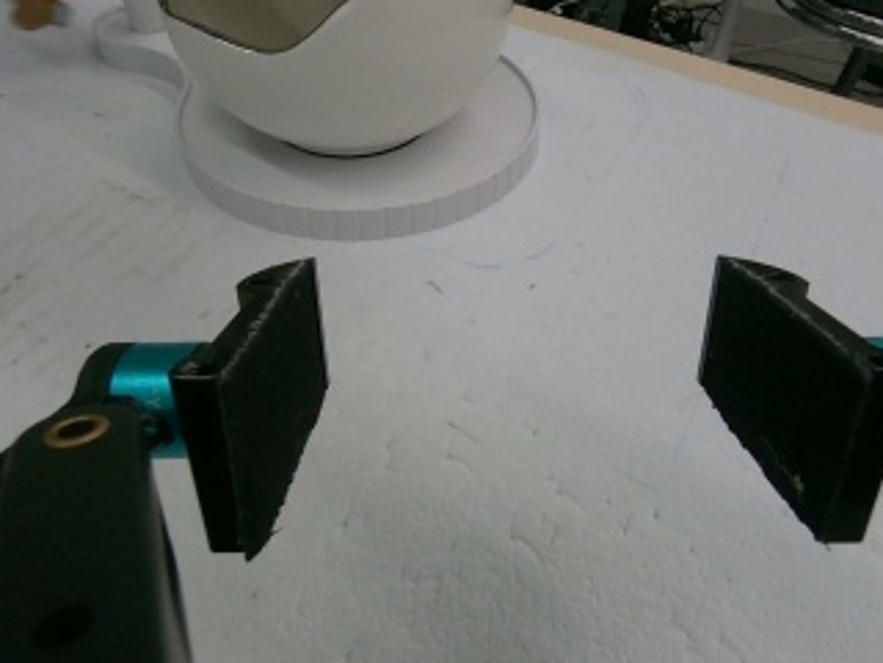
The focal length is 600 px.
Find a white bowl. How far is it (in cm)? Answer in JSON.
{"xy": [379, 73], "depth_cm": 20.1}
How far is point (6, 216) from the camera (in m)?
0.239
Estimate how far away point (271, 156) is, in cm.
25.1
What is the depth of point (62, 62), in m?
0.322
